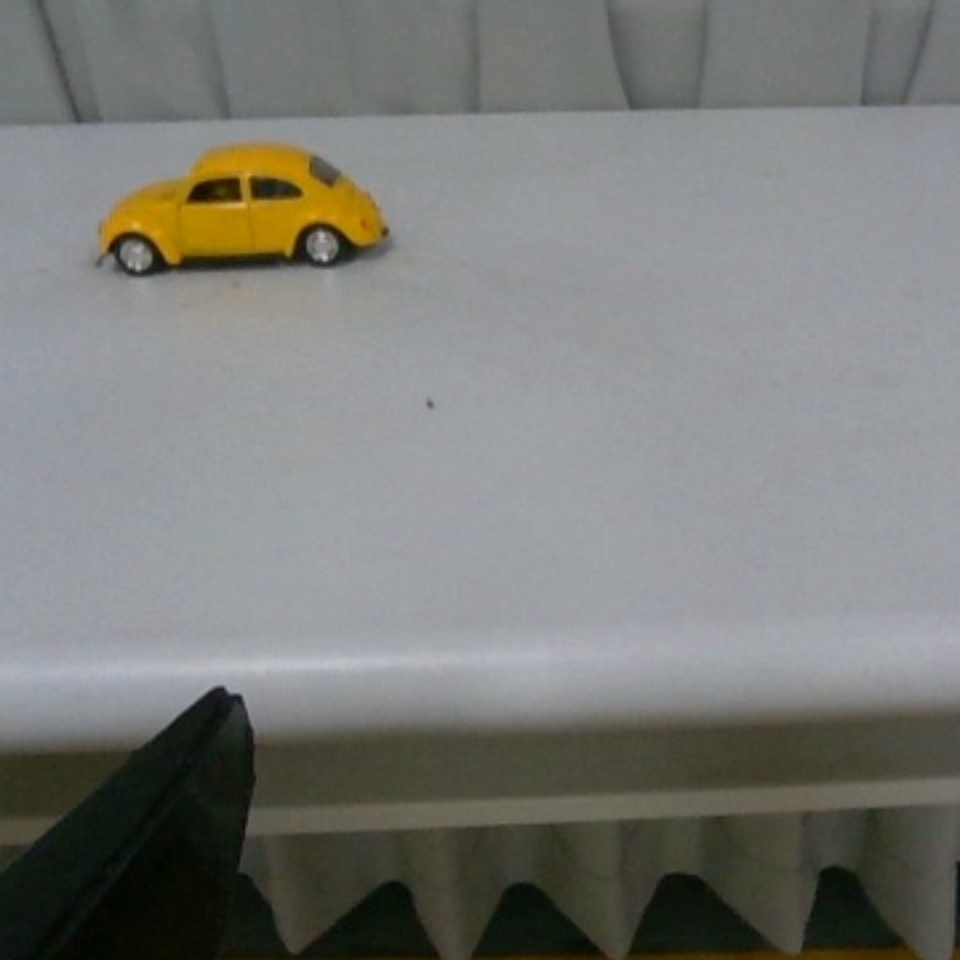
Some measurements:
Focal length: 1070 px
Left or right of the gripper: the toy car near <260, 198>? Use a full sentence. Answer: For alignment with the toy car near <260, 198>, the direction of travel is left.
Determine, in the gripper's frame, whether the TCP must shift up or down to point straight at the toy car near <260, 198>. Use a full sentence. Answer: In the gripper's own frame, the vertical direction toward the toy car near <260, 198> is down.
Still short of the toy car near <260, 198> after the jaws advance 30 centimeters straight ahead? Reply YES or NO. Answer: YES
